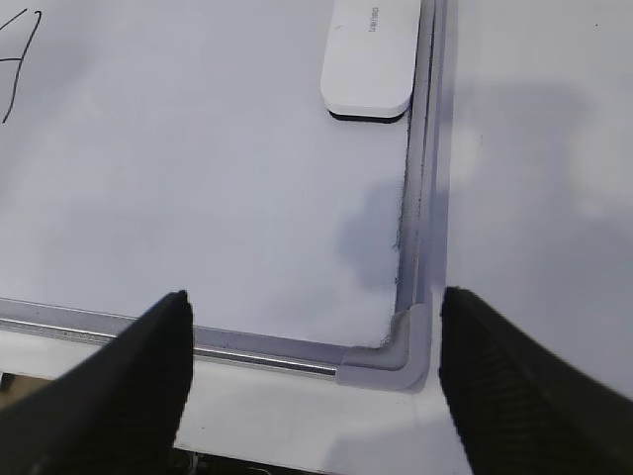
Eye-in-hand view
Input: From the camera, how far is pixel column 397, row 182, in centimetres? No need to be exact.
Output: 31 cm
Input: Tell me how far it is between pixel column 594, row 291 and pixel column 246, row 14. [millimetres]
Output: 320 mm
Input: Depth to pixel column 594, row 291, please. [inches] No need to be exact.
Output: 11 in
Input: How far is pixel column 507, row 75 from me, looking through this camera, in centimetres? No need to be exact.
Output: 35 cm
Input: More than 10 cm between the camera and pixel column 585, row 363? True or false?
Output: true
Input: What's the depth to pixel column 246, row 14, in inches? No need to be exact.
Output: 15 in
